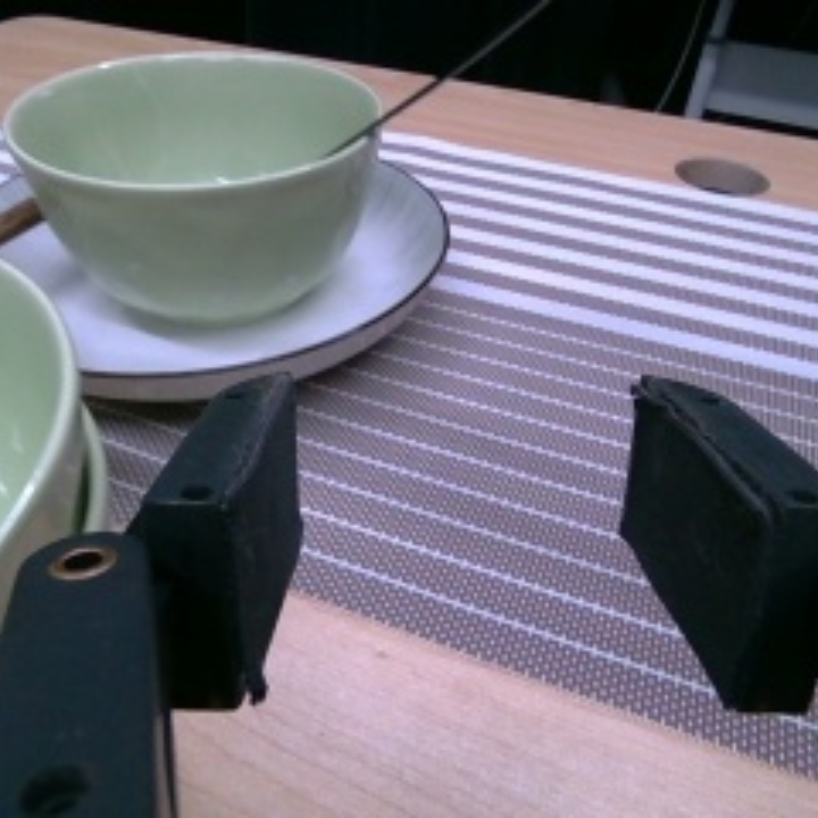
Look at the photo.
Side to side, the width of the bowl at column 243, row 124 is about 9.9 cm.
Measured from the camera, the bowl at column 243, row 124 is 29.5 cm away.
